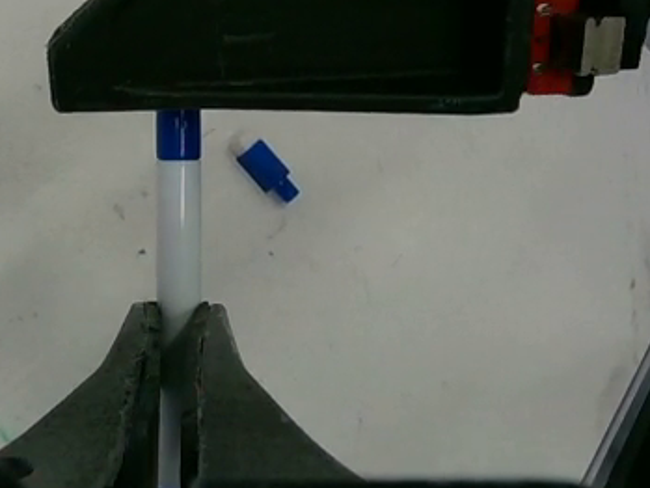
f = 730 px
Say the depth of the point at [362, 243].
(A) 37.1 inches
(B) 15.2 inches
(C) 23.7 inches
B

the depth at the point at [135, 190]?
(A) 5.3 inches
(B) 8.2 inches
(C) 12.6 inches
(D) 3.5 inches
C

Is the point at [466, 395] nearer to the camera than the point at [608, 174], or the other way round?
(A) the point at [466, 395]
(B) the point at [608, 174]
A

